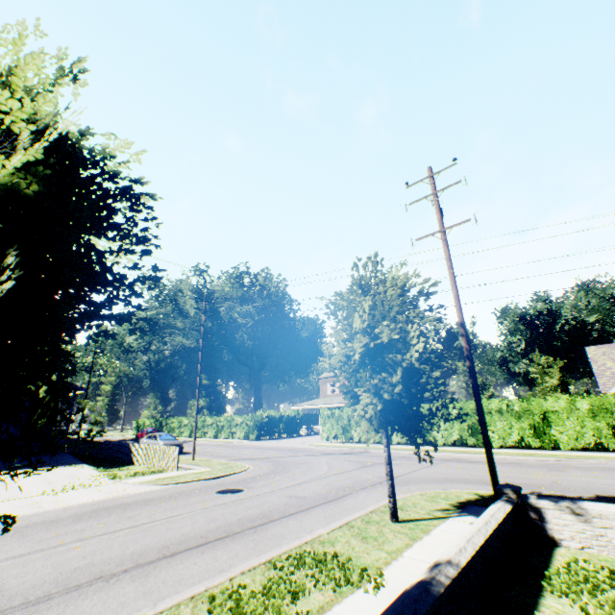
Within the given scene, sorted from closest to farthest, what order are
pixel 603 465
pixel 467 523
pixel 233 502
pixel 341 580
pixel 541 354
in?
pixel 341 580
pixel 467 523
pixel 233 502
pixel 603 465
pixel 541 354

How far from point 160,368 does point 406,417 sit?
251 feet

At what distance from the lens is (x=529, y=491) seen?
10.4 meters

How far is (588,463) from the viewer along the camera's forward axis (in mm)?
14656

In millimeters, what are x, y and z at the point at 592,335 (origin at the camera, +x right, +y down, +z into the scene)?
(53741, 5347, 58000)

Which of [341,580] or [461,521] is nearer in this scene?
[341,580]

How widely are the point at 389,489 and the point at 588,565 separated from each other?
3.79m

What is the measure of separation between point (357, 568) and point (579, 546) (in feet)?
15.0

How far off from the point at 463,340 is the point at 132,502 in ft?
42.3

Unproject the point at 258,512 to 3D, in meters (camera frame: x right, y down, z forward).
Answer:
(-1.49, 6.18, 9.27)

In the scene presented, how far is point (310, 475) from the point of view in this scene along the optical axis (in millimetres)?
14492

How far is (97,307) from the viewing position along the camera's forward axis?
2828 mm

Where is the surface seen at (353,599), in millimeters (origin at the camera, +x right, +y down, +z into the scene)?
(687, 4387, 4625)

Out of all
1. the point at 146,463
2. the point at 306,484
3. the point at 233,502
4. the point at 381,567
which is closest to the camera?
the point at 381,567

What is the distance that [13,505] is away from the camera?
35.6 ft

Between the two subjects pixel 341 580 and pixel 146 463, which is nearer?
pixel 341 580

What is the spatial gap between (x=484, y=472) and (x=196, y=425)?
17327 mm

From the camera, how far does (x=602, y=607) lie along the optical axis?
14.1 feet

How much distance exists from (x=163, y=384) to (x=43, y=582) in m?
76.7

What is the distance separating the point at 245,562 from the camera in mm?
6164

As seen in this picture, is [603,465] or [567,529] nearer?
[567,529]

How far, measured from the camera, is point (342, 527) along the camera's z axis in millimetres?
7535

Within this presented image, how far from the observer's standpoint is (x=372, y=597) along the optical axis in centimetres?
466
